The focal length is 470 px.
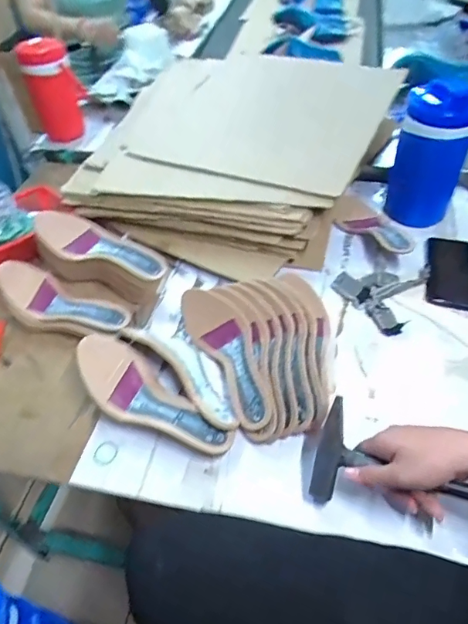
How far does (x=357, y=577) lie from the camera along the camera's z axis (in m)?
0.48

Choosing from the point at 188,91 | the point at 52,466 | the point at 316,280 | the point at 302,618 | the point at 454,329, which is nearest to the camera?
the point at 302,618

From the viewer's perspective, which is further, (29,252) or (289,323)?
(29,252)

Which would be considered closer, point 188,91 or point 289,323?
point 289,323

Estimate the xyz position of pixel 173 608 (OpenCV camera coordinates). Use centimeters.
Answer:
(-6.2, 30.1, 47.4)

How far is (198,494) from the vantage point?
578 millimetres

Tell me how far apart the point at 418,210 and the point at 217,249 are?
54.8 cm

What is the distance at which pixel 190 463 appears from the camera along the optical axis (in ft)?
1.98

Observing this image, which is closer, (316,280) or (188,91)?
(316,280)

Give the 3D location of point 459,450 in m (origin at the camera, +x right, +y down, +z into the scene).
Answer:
(0.235, 0.144, 0.485)

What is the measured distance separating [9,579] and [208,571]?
1079 mm

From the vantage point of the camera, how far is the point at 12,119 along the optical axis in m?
1.19

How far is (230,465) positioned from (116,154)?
697 millimetres

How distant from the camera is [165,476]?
23.49 inches

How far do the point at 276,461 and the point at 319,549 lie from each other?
0.12 meters

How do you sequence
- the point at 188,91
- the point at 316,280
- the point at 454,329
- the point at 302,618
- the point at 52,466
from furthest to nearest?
the point at 188,91 > the point at 316,280 > the point at 454,329 > the point at 52,466 > the point at 302,618

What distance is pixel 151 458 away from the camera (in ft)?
2.02

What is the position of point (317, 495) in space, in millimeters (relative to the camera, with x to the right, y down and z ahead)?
(98, 217, 551)

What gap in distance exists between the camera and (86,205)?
35.50 inches

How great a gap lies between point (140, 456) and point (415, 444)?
34.2 cm

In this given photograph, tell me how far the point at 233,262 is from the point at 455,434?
1.662 feet

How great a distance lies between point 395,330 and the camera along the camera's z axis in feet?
2.40

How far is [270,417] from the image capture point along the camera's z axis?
2.023 ft
